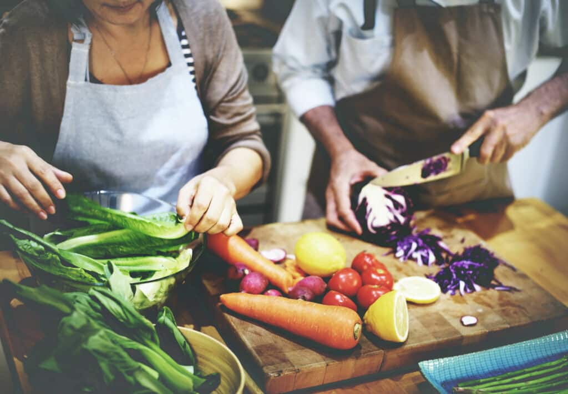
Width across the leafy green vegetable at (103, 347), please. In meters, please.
around 0.140 meters

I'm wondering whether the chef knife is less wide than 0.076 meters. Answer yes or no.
yes

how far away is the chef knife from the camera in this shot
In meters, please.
around 1.327 meters

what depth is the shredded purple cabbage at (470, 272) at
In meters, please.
around 1.201 meters

